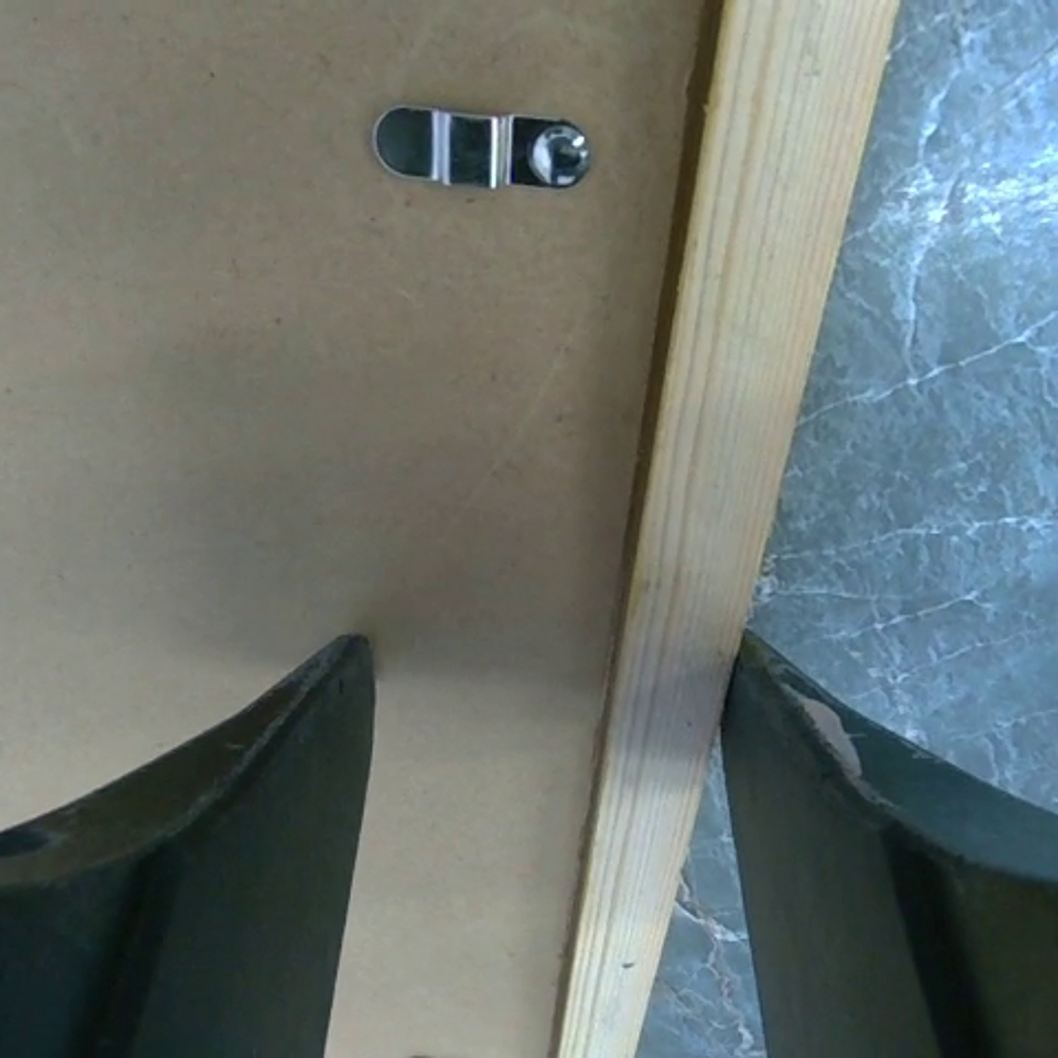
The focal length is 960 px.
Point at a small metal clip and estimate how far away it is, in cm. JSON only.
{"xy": [455, 148], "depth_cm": 10.8}
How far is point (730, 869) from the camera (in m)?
0.186
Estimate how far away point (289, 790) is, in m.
0.097
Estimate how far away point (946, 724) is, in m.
0.159
